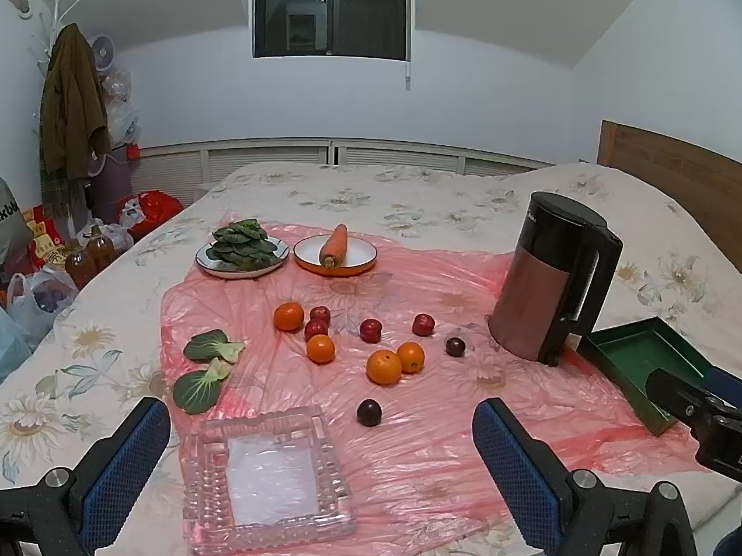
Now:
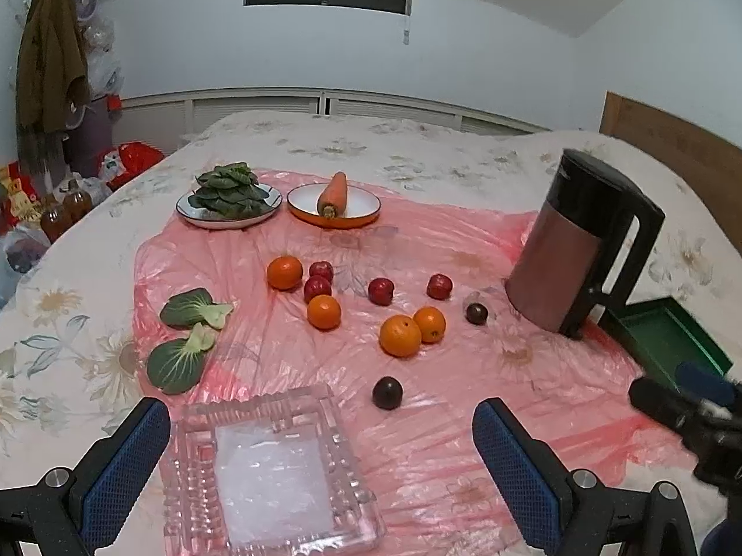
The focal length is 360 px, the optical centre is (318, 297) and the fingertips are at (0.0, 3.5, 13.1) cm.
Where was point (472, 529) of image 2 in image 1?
[434, 520]
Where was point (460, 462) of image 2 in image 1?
[427, 467]
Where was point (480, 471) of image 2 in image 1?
[446, 474]
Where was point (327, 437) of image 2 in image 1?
[318, 447]
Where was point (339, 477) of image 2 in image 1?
[326, 478]
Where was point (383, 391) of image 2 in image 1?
[365, 411]
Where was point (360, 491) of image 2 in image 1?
[339, 487]
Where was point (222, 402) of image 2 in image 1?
[234, 418]
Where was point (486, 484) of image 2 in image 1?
[450, 485]
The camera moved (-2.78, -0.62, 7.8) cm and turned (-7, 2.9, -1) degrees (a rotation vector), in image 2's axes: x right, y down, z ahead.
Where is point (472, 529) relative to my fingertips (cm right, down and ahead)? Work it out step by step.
In image 1: (434, 520)
Lens distortion: too large to triangulate
Estimated depth ≈ 20.3 cm
Right of the camera ≈ 11.2 cm
Down from the camera ≈ 16.9 cm
From the fingertips = (right, down, depth) - fingertips = (11.2, 16.9, 20.3) - (0.0, 3.5, 13.1) = (11.2, 13.4, 7.2) cm
Would closing now pinch that exact spot? no
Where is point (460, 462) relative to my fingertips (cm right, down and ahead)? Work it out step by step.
In image 1: (427, 467)
Lens distortion: too large to triangulate
Estimated depth ≈ 25.3 cm
Right of the camera ≈ 11.6 cm
Down from the camera ≈ 13.4 cm
From the fingertips = (right, down, depth) - fingertips = (11.6, 13.4, 25.3) - (0.0, 3.5, 13.1) = (11.6, 9.9, 12.2) cm
Would closing now pinch that exact spot? no
